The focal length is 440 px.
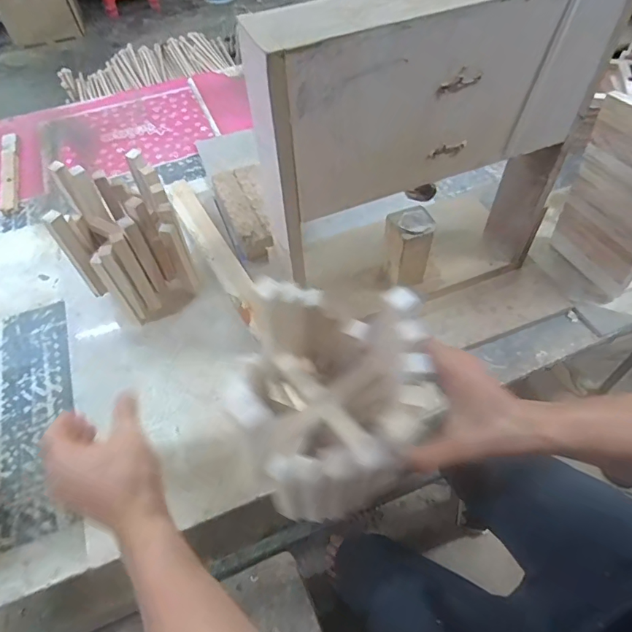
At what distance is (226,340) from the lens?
27.25 inches

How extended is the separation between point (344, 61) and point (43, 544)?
0.638m

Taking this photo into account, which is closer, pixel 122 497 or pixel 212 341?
pixel 122 497

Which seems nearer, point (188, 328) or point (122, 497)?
point (122, 497)

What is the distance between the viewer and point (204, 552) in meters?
1.051

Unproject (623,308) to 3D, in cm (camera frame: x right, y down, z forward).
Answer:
(47.9, -1.2, 68.5)

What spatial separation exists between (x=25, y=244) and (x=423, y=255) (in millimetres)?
740

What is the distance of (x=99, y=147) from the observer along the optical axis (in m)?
1.013

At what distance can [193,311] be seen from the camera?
28.79 inches

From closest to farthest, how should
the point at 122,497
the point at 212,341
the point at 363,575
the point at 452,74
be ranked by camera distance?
the point at 122,497
the point at 452,74
the point at 363,575
the point at 212,341

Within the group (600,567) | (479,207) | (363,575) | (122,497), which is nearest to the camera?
(122,497)

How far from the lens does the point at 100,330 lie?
0.716 m

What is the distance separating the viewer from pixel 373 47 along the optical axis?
366 mm

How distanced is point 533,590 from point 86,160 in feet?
3.733

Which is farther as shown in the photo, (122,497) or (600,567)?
(600,567)

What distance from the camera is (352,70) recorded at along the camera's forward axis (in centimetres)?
37.3

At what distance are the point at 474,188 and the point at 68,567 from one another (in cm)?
90.8

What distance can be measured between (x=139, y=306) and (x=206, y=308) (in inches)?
4.21

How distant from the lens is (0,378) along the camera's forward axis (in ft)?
2.226

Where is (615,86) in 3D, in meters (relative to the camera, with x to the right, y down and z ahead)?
(0.600, -0.460, 0.881)

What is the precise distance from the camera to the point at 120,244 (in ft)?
1.890

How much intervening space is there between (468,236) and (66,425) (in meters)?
0.670

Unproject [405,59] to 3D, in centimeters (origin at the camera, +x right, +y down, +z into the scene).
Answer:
(7.8, -22.5, 38.6)
